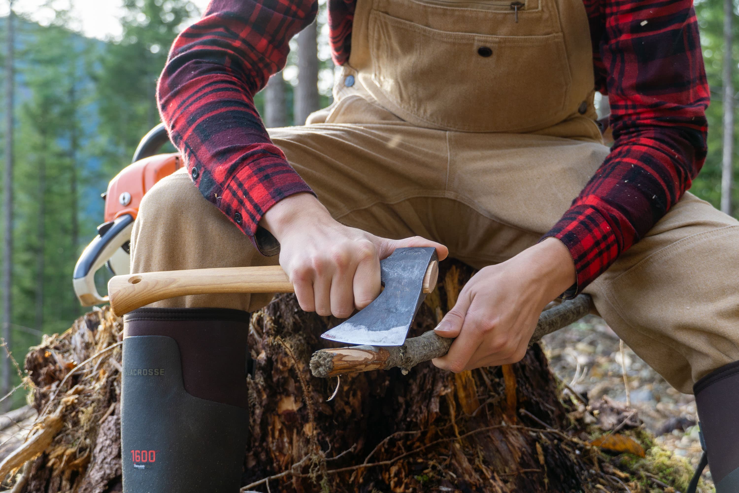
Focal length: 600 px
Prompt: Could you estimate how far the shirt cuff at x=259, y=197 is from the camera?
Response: Around 61.7 centimetres.

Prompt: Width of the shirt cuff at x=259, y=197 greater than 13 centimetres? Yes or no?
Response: no

